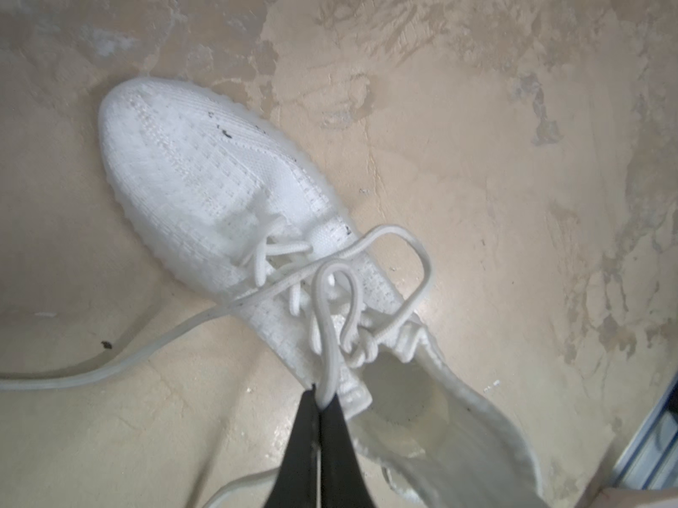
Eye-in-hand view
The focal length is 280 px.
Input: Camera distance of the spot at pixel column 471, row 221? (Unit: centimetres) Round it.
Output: 22 centimetres
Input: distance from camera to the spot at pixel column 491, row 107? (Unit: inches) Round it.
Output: 9 inches
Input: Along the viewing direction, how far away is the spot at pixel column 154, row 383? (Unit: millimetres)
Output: 155 millimetres
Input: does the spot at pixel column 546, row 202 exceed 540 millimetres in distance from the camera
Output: No
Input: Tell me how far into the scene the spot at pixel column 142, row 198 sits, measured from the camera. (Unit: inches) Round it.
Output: 5 inches
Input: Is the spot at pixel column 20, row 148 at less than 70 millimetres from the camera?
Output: No
